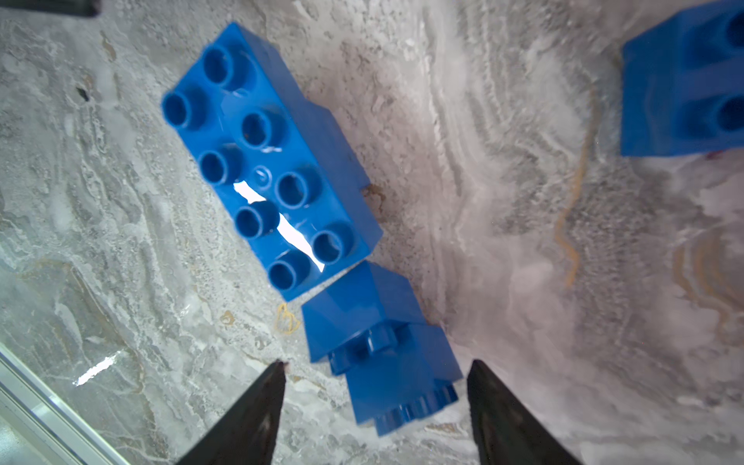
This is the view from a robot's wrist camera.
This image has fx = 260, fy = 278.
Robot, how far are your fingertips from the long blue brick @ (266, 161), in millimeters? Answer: 77
